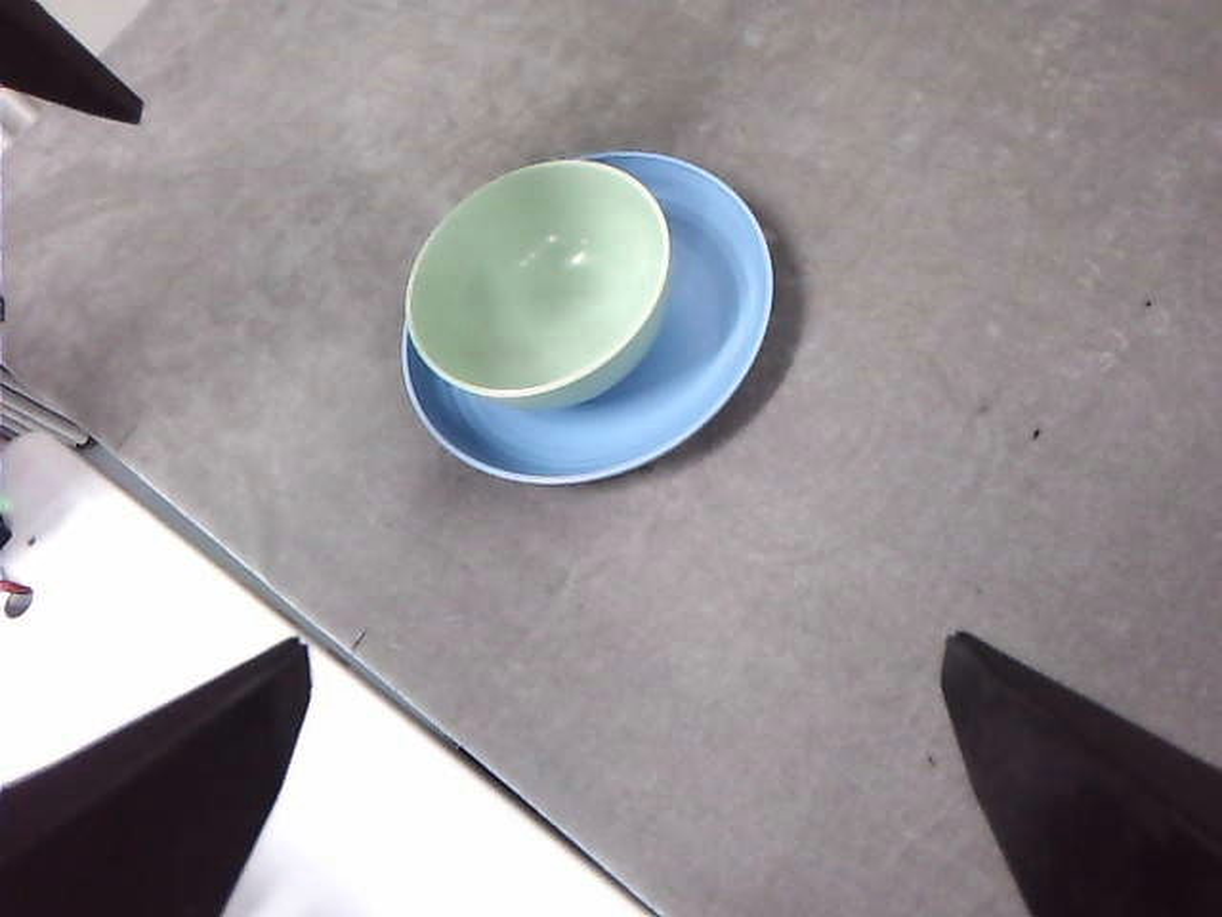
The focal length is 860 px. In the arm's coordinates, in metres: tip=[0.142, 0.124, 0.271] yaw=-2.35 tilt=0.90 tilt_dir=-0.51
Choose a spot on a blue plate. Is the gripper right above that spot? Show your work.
Blue plate: at (718, 300)
Where the gripper would land: (827, 826)
Error right in the image ≈ -0.027 m
Error up in the image ≈ 0.247 m
Image right, in the arm's axes = (cos(yaw), sin(yaw)) = (cos(-2.35), sin(-2.35)) = (-0.703, -0.711)
Image up, in the arm's axes = (-sin(yaw), cos(yaw)) = (0.711, -0.703)
Move = error right × image right + error up × image up = -0.027 × (-0.703, -0.711) + 0.247 × (0.711, -0.703) = (0.195, -0.154) m
Target = tip + move = (0.142, 0.124) + (0.195, -0.154) = (0.337, -0.030) m
Length of the move = √(0.195² + (-0.154)²) = 0.248 m
Lined up (within 0.02 m)? 0.248 ≥ 0.02, so no
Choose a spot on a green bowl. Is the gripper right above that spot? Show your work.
Green bowl: at (537, 287)
Where the gripper would land: (827, 826)
Error right in the image ≈ -0.130 m
Error up in the image ≈ 0.280 m
Image right, in the arm's axes = (cos(yaw), sin(yaw)) = (cos(-2.35), sin(-2.35)) = (-0.703, -0.711)
Image up, in the arm's axes = (-sin(yaw), cos(yaw)) = (0.711, -0.703)
Move = error right × image right + error up × image up = -0.130 × (-0.703, -0.711) + 0.280 × (0.711, -0.703) = (0.290, -0.104) m
Target = tip + move = (0.142, 0.124) + (0.290, -0.104) = (0.432, 0.020) m
Length of the move = √(0.290² + (-0.104)²) = 0.308 m
Lined up (within 0.02 m)? 0.308 ≥ 0.02, so no
